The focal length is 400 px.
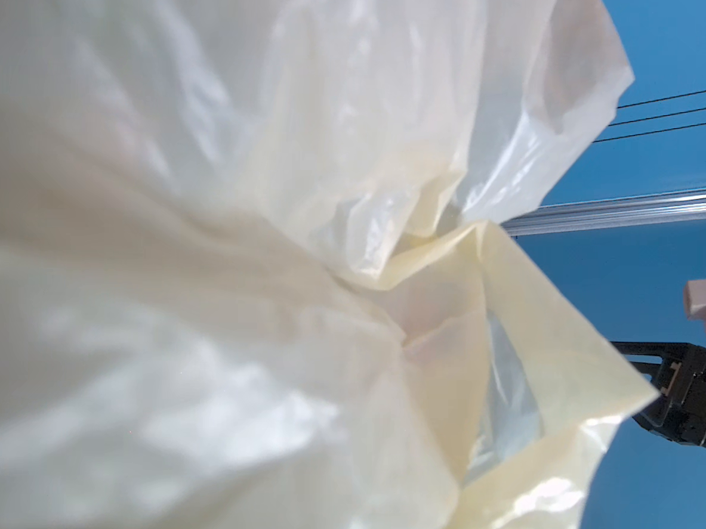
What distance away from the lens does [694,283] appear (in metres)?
0.350

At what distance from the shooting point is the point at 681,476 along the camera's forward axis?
0.644 m

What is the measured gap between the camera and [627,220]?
859mm

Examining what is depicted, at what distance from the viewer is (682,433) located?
0.984ft

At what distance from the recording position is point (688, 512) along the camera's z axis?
0.620m

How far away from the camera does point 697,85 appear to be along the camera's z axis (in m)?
0.620

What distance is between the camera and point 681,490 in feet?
2.086

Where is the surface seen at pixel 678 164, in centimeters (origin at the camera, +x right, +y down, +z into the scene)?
(63.4, -18.0, 75.4)

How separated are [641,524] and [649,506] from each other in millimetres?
32

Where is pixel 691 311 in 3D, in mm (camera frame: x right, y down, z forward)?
(312, 40, 348)

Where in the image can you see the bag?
(190, 313)

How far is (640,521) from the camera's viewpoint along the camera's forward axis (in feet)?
2.103
